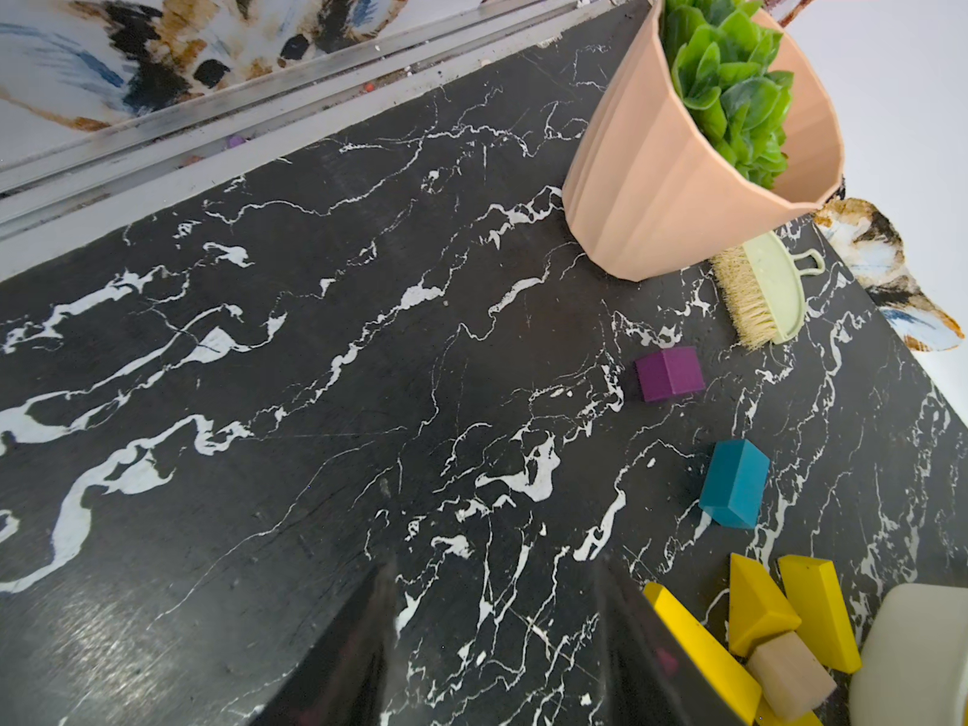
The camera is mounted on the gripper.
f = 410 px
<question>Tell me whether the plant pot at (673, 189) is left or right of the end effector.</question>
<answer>right</answer>
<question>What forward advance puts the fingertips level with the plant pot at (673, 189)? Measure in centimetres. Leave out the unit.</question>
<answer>16.4</answer>
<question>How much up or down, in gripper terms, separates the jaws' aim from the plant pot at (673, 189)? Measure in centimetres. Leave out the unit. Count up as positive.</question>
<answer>6.4</answer>
